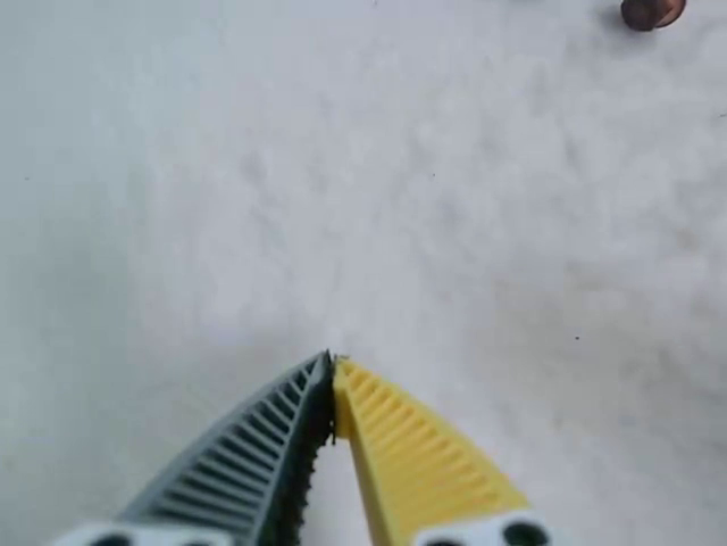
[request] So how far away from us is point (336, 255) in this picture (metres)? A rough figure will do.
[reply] 0.16 m
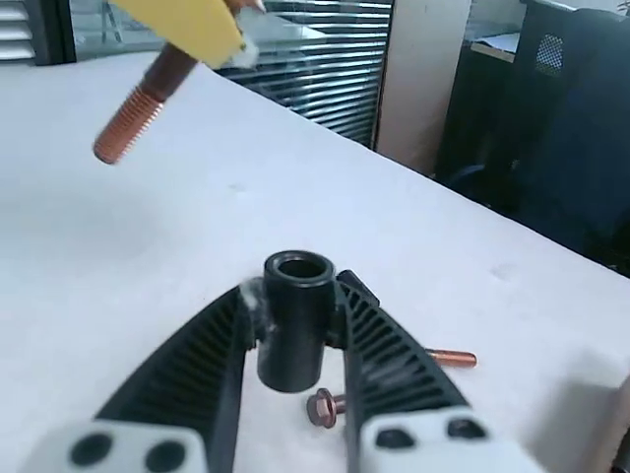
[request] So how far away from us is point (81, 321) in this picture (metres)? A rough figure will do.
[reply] 0.28 m
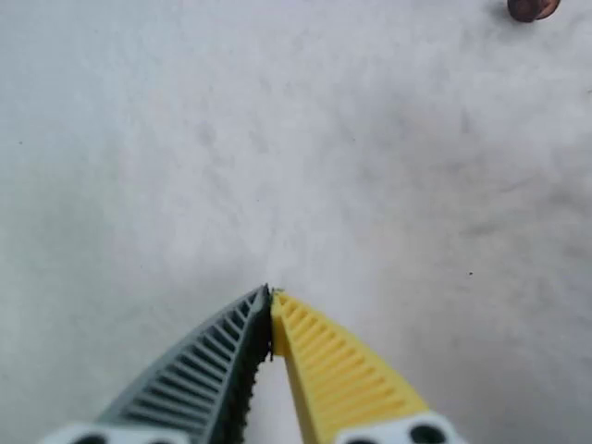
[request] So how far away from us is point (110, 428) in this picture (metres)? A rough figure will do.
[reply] 0.07 m
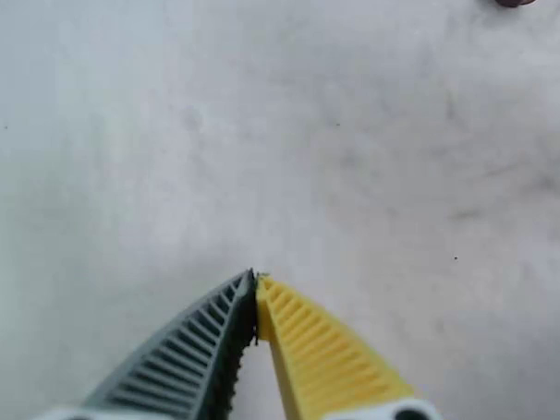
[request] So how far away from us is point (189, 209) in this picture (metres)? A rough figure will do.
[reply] 0.17 m
